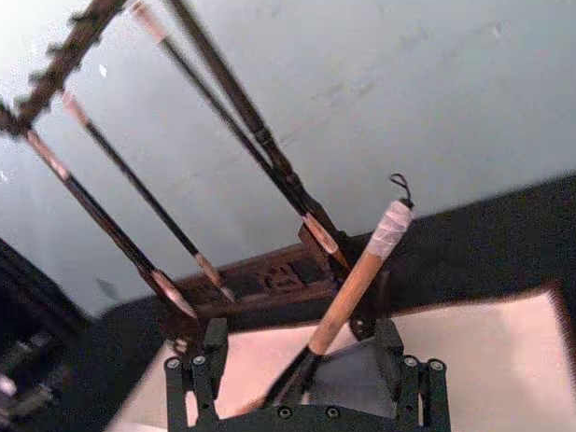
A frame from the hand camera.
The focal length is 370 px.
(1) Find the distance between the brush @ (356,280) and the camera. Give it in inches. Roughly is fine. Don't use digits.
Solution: nine inches
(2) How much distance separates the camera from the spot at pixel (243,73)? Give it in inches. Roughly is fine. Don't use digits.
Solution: sixteen inches
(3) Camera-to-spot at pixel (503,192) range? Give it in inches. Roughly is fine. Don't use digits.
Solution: fifteen inches
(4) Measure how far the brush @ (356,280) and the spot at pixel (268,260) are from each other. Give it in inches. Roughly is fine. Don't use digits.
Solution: five inches
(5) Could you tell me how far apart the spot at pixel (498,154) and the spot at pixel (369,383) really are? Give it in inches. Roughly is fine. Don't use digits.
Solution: eleven inches
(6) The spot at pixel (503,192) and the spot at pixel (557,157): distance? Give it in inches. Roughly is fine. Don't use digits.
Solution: two inches
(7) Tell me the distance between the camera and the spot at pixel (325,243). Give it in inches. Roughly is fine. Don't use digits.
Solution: eleven inches
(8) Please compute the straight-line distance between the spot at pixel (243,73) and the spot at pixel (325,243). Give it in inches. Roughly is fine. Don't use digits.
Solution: ten inches
